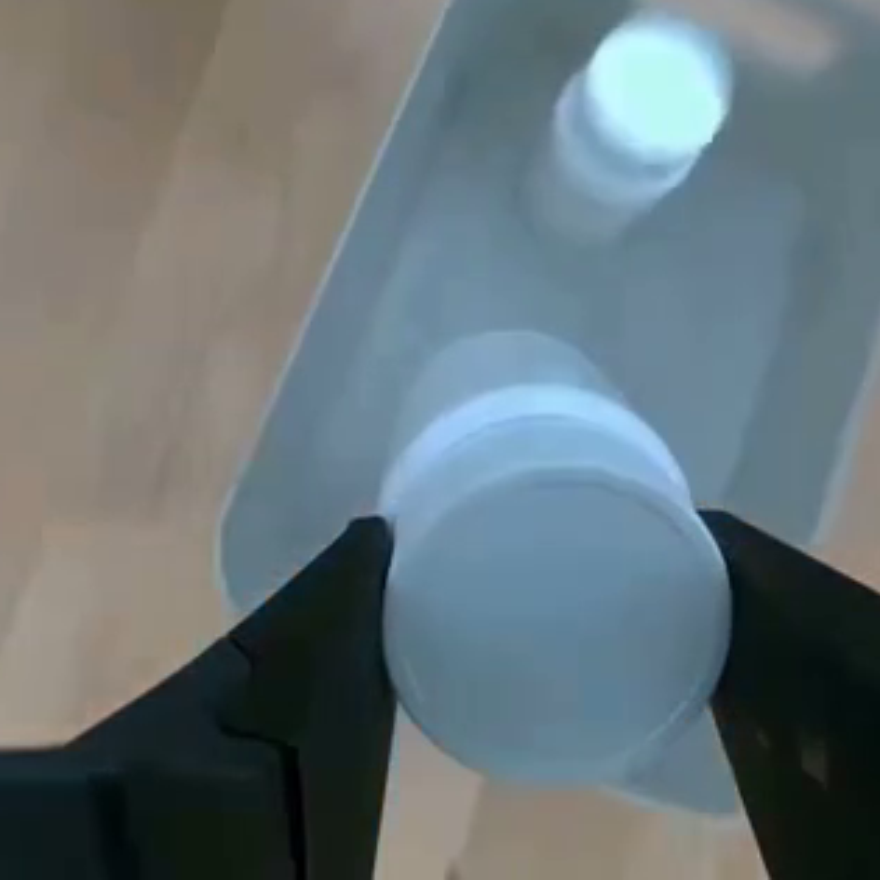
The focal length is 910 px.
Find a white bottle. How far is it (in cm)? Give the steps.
Location: (646, 101)
Edges: (566, 87), (688, 171)
Apparent span = √((688 − 566)² + (171 − 87)²) = 148 px
Actual span ≈ 3.6 cm
Depth = focal length × actual span / apparent span = 910 × 3.6 / 148 = 22.1 cm
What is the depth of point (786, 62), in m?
0.252
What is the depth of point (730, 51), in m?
0.254
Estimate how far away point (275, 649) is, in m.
0.072
